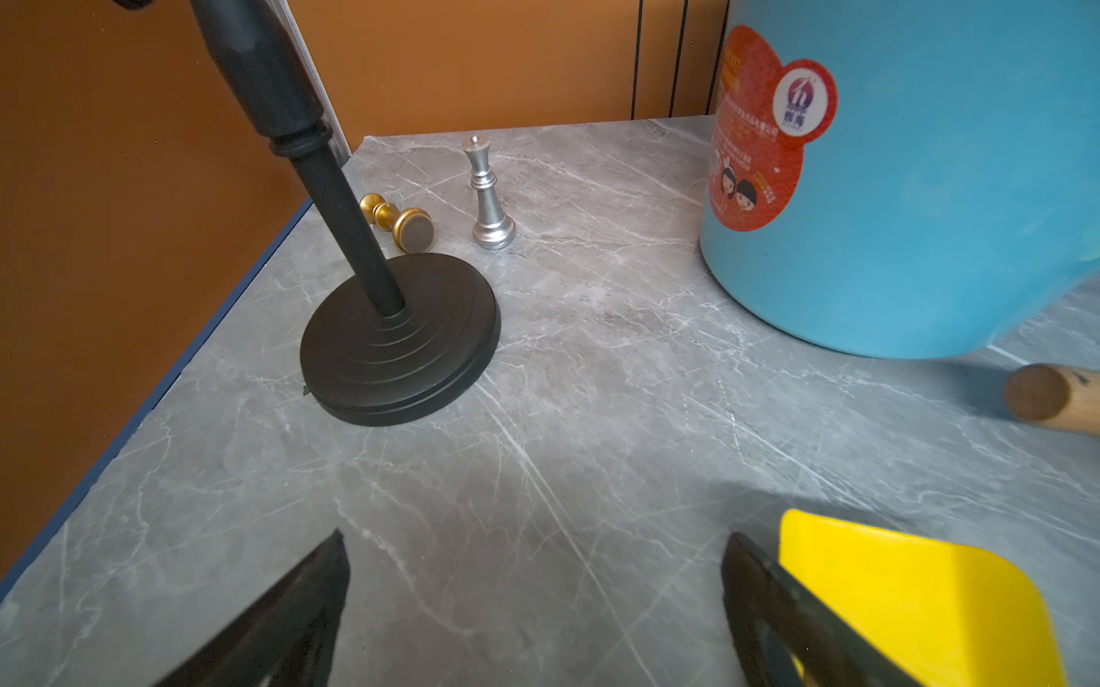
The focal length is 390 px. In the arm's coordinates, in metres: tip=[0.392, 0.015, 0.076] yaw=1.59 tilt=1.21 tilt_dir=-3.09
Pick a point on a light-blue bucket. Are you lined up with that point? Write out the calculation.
Light-blue bucket: pixel (934, 230)
Where the gripper would land if lowered vertically: (552, 607)
Gap right in the picture ≈ 0.139 m
Gap up in the picture ≈ 0.087 m
Picture right, in the arm's axes = (cos(yaw), sin(yaw)) = (cos(1.59), sin(1.59)) = (-0.019, 1.000)
Picture up, in the arm's axes = (-sin(yaw), cos(yaw)) = (-1.000, -0.019)
Move = gap right × picture right + gap up × picture up = 0.139 × (-0.019, 1.000) + 0.087 × (-1.000, -0.019) = (-0.090, 0.137) m
Target = tip + move = (0.392, 0.015) + (-0.090, 0.137) = (0.302, 0.152) m
Length of the move = √((-0.090)² + 0.137²) = 0.164 m
Lined up (within 0.02 m)? 0.164 ≥ 0.02, so no
